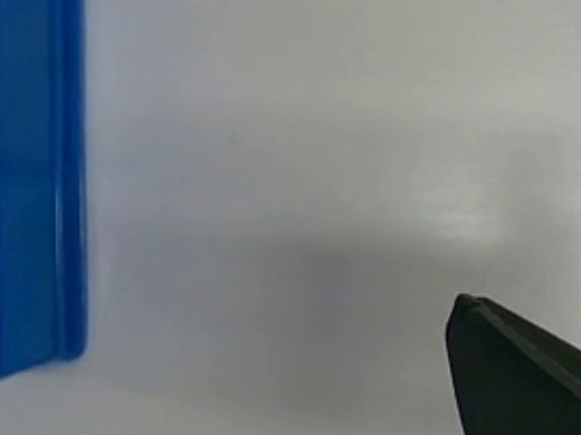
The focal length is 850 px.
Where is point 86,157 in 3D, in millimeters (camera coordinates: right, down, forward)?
(-93, -27, 377)

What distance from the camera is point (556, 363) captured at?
0.374 ft

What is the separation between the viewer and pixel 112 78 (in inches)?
14.75

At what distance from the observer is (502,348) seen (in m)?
0.126

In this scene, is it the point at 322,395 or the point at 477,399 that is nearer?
the point at 477,399

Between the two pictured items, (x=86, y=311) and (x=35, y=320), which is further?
(x=86, y=311)

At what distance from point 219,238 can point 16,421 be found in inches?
5.22

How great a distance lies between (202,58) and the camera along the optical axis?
36.3 centimetres

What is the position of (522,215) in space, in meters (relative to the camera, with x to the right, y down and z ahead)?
(0.088, -0.001, 0.330)

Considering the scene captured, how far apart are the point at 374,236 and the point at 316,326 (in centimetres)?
4.4

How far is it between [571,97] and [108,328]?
216 mm

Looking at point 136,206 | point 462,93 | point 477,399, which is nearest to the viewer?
point 477,399

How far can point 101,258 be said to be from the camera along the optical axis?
1.234ft

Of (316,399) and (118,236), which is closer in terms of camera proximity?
(316,399)

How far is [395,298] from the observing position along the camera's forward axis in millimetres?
343

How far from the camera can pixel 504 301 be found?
332 millimetres

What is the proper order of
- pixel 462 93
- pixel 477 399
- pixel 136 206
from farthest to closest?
pixel 136 206 > pixel 462 93 > pixel 477 399

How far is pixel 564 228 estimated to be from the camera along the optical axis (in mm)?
327

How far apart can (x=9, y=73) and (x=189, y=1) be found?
0.294 feet

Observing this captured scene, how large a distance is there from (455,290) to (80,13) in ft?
0.662

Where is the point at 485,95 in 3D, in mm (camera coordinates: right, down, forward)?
(75, -48, 334)

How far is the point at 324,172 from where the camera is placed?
1.148 ft

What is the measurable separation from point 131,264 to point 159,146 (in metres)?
0.054
